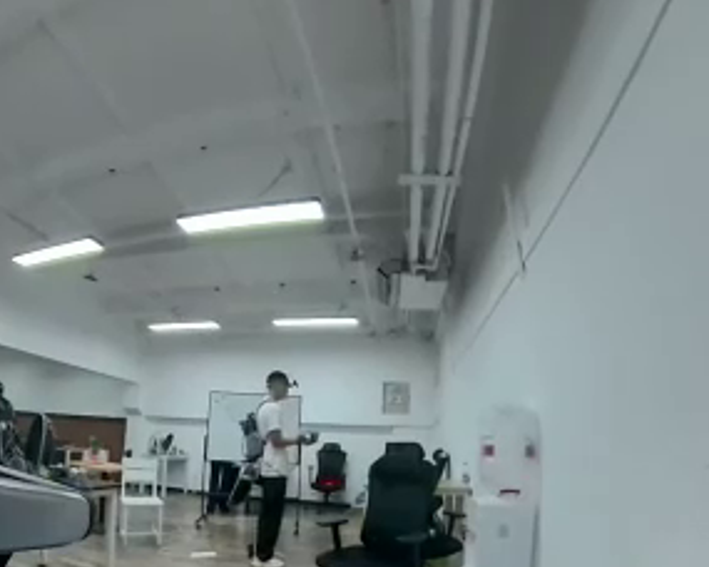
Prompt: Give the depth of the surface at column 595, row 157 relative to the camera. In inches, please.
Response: 50.9

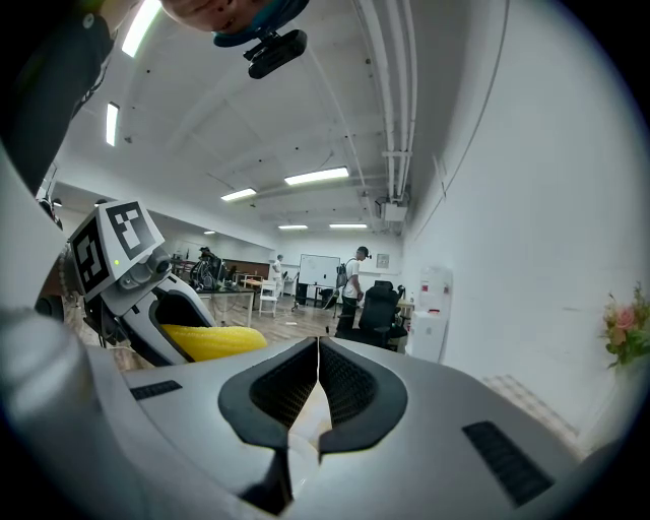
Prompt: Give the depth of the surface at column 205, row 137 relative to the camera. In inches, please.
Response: 85.4

